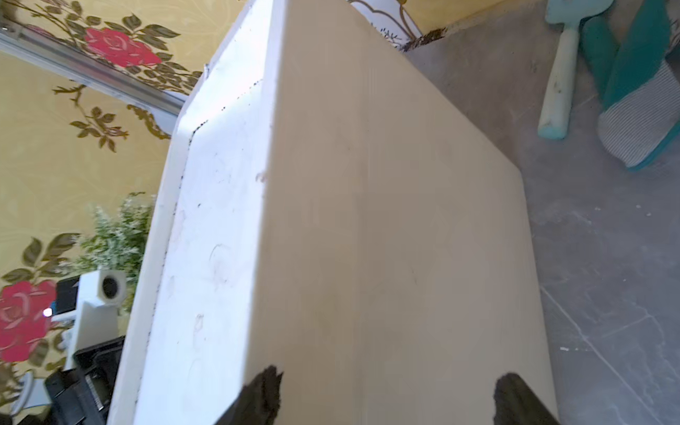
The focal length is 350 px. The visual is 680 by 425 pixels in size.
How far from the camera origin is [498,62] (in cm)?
38.6

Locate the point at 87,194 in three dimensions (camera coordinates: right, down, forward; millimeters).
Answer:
(-500, -38, 769)

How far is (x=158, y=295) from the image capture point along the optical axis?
25.8 cm

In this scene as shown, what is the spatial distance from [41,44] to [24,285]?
40.8 centimetres

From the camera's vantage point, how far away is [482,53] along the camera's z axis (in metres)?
0.41

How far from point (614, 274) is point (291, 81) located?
286 millimetres

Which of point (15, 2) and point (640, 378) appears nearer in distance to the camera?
point (640, 378)

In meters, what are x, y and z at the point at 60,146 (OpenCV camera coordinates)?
(-0.531, -0.122, 0.740)

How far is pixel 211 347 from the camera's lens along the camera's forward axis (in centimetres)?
14.7

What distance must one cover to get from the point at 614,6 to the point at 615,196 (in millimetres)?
183

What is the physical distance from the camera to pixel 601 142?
0.29 metres

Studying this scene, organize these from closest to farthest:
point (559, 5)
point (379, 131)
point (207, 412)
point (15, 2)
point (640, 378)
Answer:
1. point (207, 412)
2. point (379, 131)
3. point (640, 378)
4. point (559, 5)
5. point (15, 2)

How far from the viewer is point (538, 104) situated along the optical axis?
342 millimetres

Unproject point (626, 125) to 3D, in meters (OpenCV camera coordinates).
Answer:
(0.234, -0.066, 0.259)

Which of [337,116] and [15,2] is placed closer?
[337,116]

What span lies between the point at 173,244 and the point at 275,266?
0.15m

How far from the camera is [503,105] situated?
1.215 ft

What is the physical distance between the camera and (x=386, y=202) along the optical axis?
167mm

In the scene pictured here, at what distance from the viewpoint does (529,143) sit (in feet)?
1.11

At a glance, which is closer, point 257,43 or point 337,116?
point 337,116

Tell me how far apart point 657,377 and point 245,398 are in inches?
11.74

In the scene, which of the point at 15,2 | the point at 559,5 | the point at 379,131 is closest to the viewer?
the point at 379,131

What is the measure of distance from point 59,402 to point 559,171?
462 millimetres
